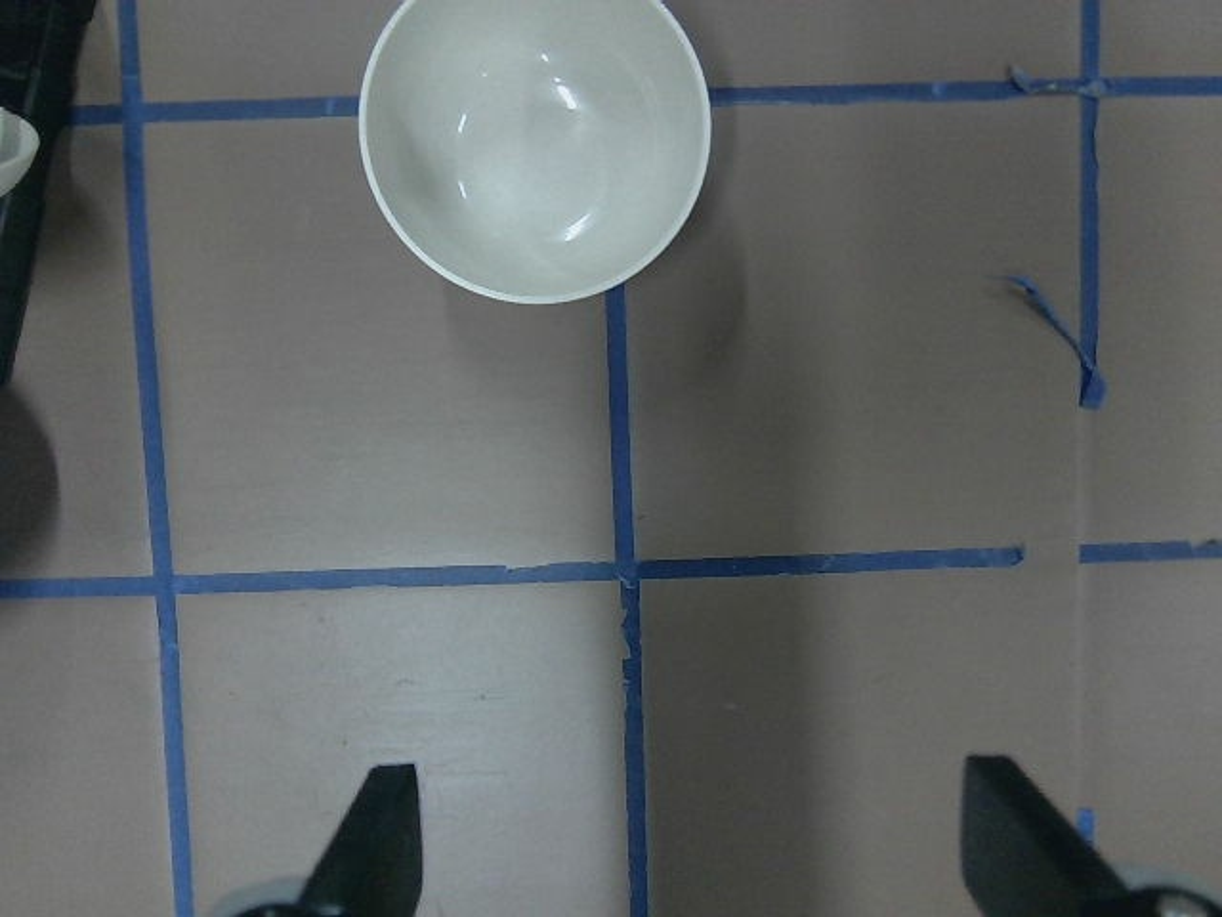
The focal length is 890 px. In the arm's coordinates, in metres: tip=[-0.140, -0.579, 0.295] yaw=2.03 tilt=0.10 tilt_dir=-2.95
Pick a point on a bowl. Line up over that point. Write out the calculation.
Bowl: pixel (537, 128)
Going straight down, the gripper lands at: (630, 564)
Gap right in the picture ≈ -0.042 m
Gap up in the picture ≈ 0.219 m
Picture right, in the arm's axes = (cos(yaw), sin(yaw)) = (cos(2.03), sin(2.03)) = (-0.443, 0.896)
Picture up, in the arm's axes = (-sin(yaw), cos(yaw)) = (-0.896, -0.443)
Move = gap right × picture right + gap up × picture up = -0.042 × (-0.443, 0.896) + 0.219 × (-0.896, -0.443) = (-0.178, -0.135) m
New position = tip + move = (-0.140, -0.579) + (-0.178, -0.135) = (-0.318, -0.714) m
Length of the move = √((-0.178)² + (-0.135)²) = 0.223 m
Lined up before the move (within 0.02 m)? 0.223 ≥ 0.02, so no
